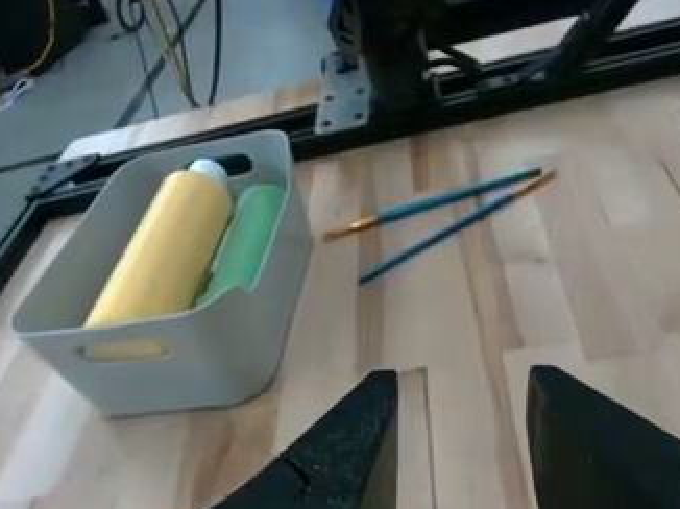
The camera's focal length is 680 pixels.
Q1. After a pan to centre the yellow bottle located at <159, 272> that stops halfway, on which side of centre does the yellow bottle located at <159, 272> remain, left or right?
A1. Left

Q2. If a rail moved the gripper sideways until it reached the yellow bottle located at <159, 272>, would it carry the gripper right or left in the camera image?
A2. Left

